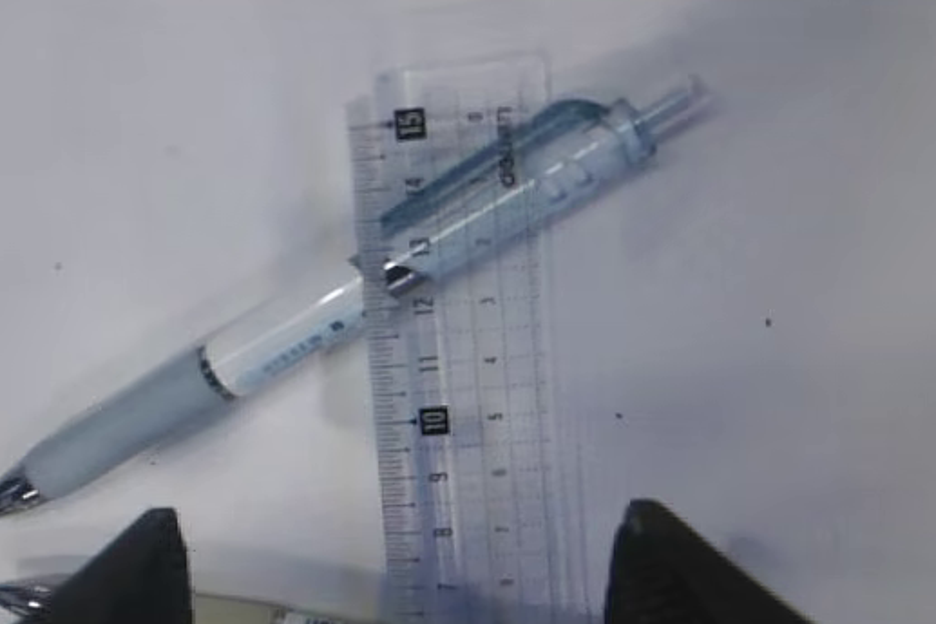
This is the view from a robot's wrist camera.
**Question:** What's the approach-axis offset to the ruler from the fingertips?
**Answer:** Around 1.8 inches forward.

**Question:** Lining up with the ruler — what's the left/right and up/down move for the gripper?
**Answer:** It needs 0.5 inches to the right and 0.1 inches up.

